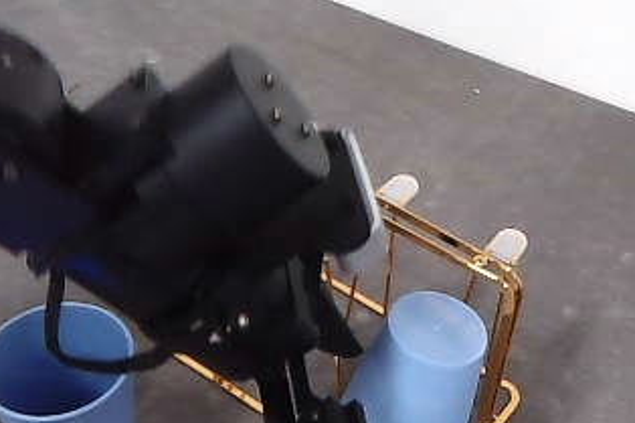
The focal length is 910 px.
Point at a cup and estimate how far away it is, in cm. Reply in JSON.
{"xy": [415, 385], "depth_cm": 47.5}
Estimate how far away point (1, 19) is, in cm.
90.1
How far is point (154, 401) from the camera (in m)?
0.617
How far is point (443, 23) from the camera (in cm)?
92.9
